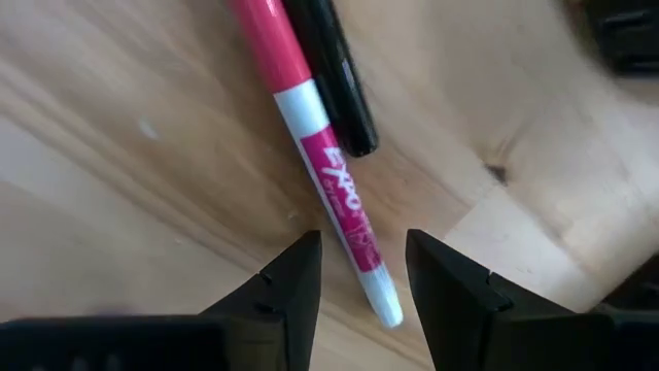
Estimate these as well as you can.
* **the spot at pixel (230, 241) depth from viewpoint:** 10.7 centimetres
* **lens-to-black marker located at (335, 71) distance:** 8.7 centimetres
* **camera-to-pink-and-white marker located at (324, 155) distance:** 9.4 centimetres
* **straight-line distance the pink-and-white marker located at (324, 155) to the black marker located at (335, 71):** 2.2 centimetres
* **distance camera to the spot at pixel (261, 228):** 10.8 centimetres
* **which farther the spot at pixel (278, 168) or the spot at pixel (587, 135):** the spot at pixel (587, 135)
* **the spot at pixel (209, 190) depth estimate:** 10.0 centimetres
